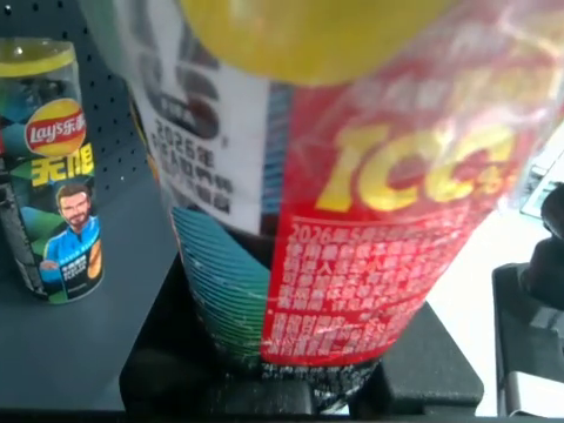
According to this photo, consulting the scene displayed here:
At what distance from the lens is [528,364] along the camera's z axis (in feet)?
1.551

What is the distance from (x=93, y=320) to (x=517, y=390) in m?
0.447

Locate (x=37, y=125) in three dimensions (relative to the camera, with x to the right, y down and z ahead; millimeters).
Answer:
(-157, -56, 236)

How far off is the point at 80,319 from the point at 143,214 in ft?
0.543

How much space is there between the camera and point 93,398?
0.262 meters

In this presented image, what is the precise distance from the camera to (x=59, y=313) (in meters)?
0.313

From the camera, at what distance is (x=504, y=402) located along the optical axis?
1.449 ft

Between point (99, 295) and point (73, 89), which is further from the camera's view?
point (99, 295)

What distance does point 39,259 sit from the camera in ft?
0.924

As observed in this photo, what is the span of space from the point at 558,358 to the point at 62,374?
1.759 ft

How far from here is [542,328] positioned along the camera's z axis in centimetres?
52.1

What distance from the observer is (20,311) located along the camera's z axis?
1.001 ft

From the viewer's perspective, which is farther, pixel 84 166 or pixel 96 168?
pixel 96 168

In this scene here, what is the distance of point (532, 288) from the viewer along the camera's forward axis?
534 millimetres

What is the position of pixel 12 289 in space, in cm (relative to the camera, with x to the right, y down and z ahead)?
(-23.8, 6.9, 32.1)

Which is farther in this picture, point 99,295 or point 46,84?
point 99,295

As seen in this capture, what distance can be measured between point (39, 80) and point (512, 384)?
0.536 m

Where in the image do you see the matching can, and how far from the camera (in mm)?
(47, 176), 261 mm
